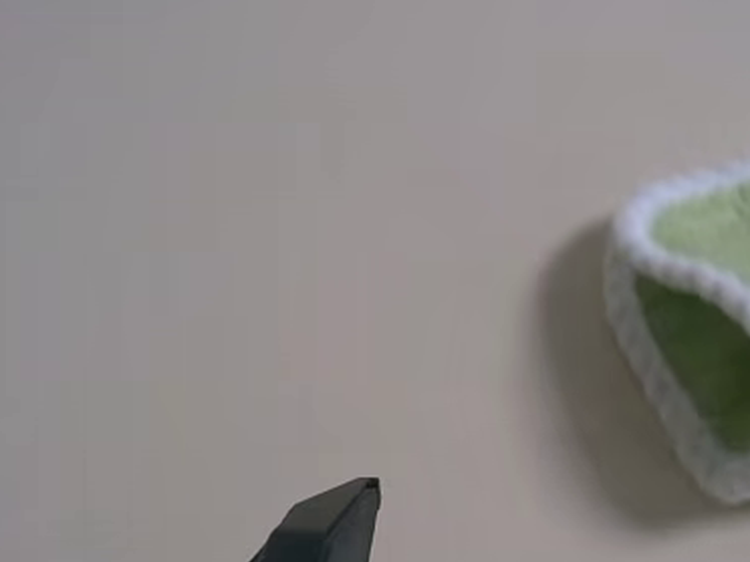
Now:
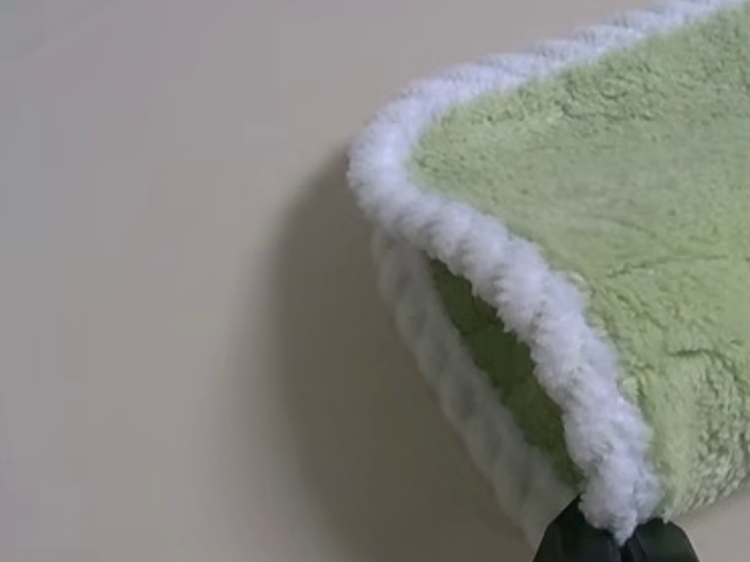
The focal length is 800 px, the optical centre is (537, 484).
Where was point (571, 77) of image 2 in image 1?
[743, 189]
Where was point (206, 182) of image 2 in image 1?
[497, 250]
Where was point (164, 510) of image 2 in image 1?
[475, 461]
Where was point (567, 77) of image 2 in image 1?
[741, 189]
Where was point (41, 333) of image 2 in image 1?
[398, 344]
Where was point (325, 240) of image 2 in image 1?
[573, 291]
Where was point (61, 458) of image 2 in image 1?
[413, 424]
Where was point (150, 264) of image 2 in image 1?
[463, 303]
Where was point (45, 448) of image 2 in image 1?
[403, 417]
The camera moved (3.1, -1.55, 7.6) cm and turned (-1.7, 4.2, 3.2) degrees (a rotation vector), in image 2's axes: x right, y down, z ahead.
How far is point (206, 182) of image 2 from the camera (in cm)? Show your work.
Match in image 1: (497, 250)
Lens distortion: small
Corrected for the turn = (497, 250) rotated by (1.7, -4.2, -3.2) degrees = (423, 227)
Parallax in x = 423 − 206 = 217 px
Pixels from centre = 423 − 537 = -114 px
Depth = (focal length × move right − pixels from centre × move ahead) / parallax = (800 × 3.1 − (-114) × 7.6) / 217 = (2480 − (-866.4)) / 217 = 3346.4 / 217 = 15.4 cm
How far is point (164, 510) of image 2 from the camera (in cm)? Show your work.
Match in image 1: (475, 461)
Lens distortion: small
Corrected for the turn = (475, 461) rotated by (1.7, -4.2, -3.2) degrees = (414, 442)
Parallax in x = 414 − 164 = 250 px
Pixels from centre = 414 − 537 = -123 px
Depth = (focal length × move right − pixels from centre × move ahead) / parallax = (800 × 3.1 − (-123) × 7.6) / 250 = (2480 − (-934.8)) / 250 = 3414.8 / 250 = 13.7 cm
